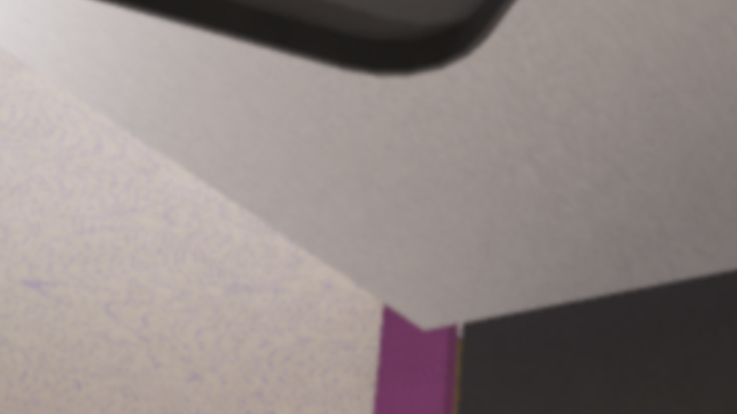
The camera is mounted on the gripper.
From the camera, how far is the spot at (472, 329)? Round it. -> 88 centimetres
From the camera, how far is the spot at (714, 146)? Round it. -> 58 centimetres
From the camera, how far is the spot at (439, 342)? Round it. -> 198 centimetres
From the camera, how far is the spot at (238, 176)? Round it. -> 65 centimetres
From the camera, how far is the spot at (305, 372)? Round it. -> 282 centimetres
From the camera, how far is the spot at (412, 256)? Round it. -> 72 centimetres
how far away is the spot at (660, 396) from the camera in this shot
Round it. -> 76 centimetres
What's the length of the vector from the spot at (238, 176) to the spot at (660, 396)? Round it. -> 33 centimetres
